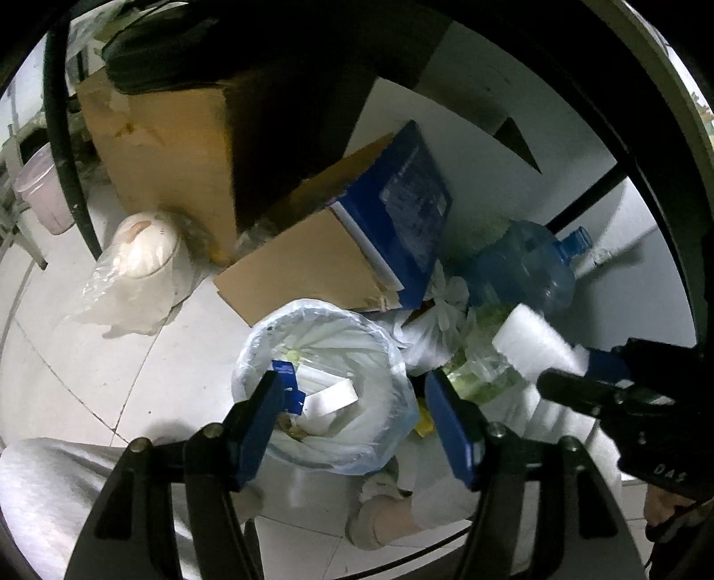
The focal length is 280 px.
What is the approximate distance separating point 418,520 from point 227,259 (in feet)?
2.176

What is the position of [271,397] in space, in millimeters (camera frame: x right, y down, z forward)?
(-31, 35, 97)

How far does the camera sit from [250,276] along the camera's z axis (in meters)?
0.443

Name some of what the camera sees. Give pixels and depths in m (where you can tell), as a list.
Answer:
- clear plastic bag (379, 339)
- big brown carton (165, 147): 0.317 m
- blue water jug (522, 268)
- blue box (402, 214): 0.330 m
- black table leg (67, 147)
- bagged white pot (143, 250): 0.391 m

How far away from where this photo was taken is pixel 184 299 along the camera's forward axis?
1.903 feet

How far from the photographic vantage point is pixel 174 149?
1.055 ft

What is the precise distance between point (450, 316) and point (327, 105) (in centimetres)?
50.3

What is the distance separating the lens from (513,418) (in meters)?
0.294

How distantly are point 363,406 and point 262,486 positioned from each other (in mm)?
315

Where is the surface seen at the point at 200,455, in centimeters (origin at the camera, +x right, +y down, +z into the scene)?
(-4.2, 4.2, 5.9)

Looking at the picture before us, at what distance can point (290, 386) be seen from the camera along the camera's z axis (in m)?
0.477

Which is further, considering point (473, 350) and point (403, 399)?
point (473, 350)

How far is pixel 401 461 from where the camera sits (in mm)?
531

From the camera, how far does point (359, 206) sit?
0.278 meters

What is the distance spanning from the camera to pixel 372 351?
419 millimetres

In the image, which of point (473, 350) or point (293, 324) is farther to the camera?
point (473, 350)

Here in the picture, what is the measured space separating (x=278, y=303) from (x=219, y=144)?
0.280m

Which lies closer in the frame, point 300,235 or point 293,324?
point 300,235
